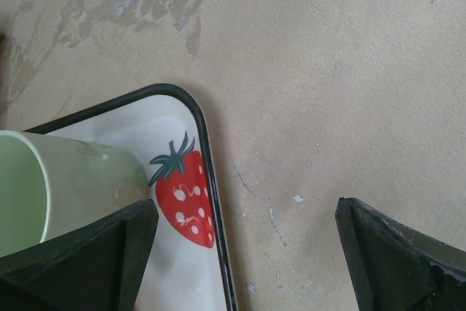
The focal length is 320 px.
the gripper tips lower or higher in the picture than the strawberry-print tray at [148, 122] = lower
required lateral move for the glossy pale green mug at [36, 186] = left
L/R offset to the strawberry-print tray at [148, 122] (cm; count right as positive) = -8.5
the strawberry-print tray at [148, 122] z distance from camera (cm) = 25.2
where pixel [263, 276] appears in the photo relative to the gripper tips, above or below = below
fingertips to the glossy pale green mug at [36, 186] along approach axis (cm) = 5.4
